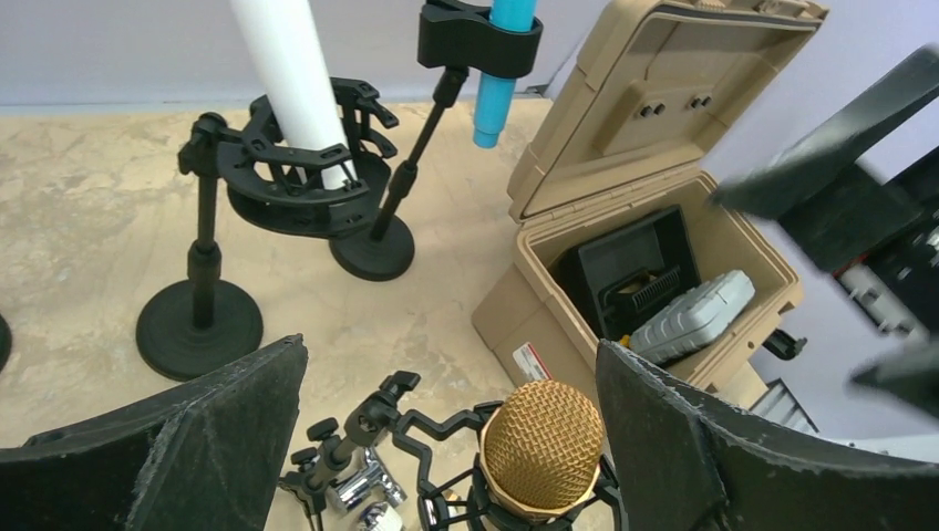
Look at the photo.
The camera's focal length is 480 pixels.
If an editor dragged the two together until they overlapped, respecting occlusion by depth, which of the white microphone at (295,96) or the blue microphone at (494,85) would stay fully visible?
a: the blue microphone b: the white microphone
b
Which statement about distance from the camera is true: the gold microphone at (543,436) is nearer or the blue microphone at (494,85) is nearer?
a: the gold microphone is nearer b: the blue microphone is nearer
a
Always grabbing the leftmost remaining item in view, which of the blue microphone at (494,85) or the white microphone at (295,96) gets picked second?
a: the white microphone b: the blue microphone
b
Would a gripper entering from the right border of the photo reach the white microphone at (295,96) sooner than one entering from the left border?
a: yes b: no
b
Suppose the picture is drawn on a screen starting at its bottom row. Which shows up first, the gold microphone at (543,436) or the blue microphone at (494,85)?
a: the blue microphone b: the gold microphone
b
